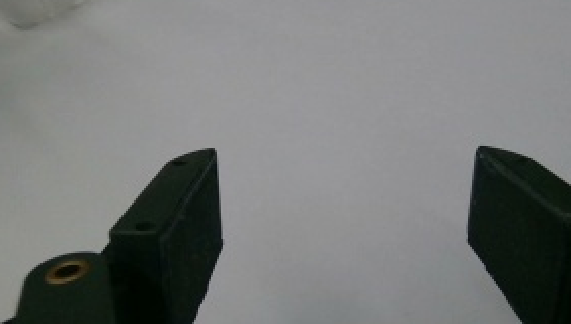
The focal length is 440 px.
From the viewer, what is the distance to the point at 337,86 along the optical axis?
0.845 ft

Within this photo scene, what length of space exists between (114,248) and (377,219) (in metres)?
0.137

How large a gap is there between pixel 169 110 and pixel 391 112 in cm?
13.2

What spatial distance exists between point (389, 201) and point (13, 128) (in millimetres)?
239

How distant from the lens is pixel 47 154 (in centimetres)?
26.0

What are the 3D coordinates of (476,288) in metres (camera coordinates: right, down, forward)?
(0.071, 0.047, 0.161)

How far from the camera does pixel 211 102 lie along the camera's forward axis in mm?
268

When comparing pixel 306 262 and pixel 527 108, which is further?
pixel 527 108

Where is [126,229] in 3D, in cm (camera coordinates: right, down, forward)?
(-2.5, 1.1, 7.1)

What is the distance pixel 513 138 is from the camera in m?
0.207

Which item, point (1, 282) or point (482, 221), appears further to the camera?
point (1, 282)

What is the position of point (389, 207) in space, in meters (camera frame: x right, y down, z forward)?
(0.046, 0.020, 0.193)

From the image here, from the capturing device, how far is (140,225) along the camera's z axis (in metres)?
0.072

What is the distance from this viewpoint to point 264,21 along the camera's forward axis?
0.324m

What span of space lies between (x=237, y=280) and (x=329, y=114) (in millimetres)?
105

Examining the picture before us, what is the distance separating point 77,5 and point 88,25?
0.047 metres

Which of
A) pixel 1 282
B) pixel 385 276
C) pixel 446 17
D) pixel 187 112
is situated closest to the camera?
pixel 385 276

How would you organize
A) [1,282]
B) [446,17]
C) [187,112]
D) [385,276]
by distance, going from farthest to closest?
[446,17]
[187,112]
[1,282]
[385,276]

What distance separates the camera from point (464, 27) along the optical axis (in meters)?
0.278

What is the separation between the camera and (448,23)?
0.929 ft

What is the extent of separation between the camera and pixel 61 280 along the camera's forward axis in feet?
0.220

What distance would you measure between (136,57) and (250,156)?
0.145 meters

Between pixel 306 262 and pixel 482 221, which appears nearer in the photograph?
pixel 482 221
